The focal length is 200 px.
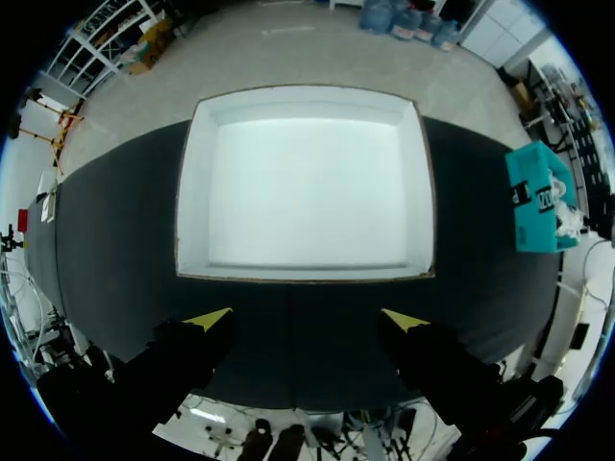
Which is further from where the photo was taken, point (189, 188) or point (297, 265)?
point (297, 265)

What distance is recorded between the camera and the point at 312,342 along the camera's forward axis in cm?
35.1

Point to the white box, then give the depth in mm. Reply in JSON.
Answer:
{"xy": [190, 192], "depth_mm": 282}

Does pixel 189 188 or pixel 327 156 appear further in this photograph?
pixel 327 156

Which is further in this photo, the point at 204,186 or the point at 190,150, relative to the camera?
the point at 204,186

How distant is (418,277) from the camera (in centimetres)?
25.2

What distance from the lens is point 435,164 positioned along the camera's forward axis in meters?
0.351

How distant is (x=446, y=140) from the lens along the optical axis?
0.351m

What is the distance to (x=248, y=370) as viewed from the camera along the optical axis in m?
0.351

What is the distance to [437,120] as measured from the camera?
13.80 inches

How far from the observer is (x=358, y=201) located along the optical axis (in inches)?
13.73

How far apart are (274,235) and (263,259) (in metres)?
0.046

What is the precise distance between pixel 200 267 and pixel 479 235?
0.586 metres

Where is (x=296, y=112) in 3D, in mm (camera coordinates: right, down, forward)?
(-22, -232, 334)

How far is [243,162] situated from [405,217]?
0.320 metres

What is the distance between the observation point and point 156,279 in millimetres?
353

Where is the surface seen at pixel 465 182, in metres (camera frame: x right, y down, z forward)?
(0.359, -0.121, 0.350)

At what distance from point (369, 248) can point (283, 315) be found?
0.197 meters
